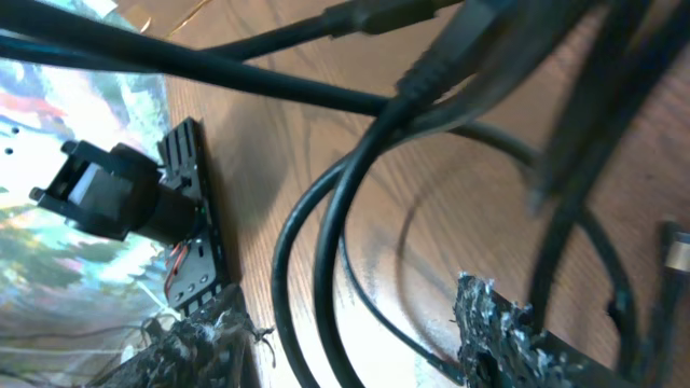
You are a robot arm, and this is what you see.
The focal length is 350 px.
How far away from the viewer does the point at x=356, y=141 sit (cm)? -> The camera is 39.4 cm from the point at x=356, y=141.
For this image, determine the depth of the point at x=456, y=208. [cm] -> About 30.6 cm from the camera.
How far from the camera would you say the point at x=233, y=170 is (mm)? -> About 475 mm.
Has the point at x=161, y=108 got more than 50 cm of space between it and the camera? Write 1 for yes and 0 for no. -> 1
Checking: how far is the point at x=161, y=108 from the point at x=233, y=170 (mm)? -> Just about 579 mm.
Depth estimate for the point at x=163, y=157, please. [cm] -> 52.8 cm.
